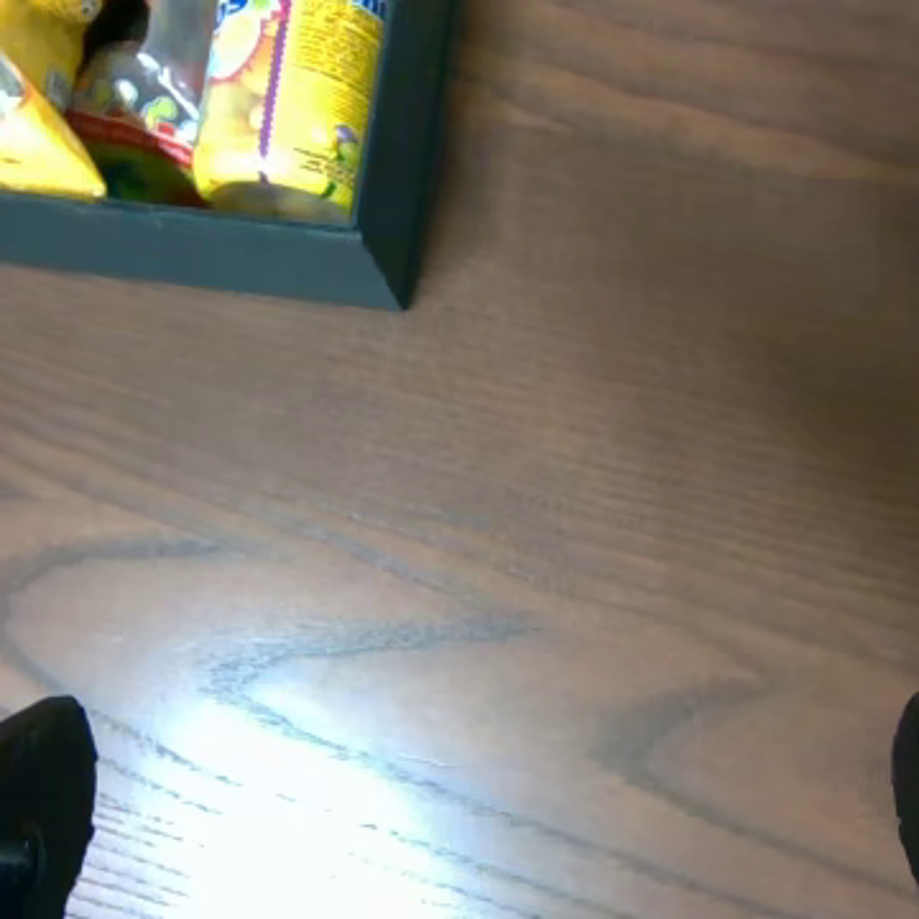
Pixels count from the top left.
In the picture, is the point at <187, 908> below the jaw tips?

Yes.

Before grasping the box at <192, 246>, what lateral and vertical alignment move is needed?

You'd go 9 cm to the left and 2 cm up.

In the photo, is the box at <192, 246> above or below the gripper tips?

The box at <192, 246> appears above the gripper tips in the photo.

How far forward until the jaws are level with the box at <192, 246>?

About 19 cm, forward only.

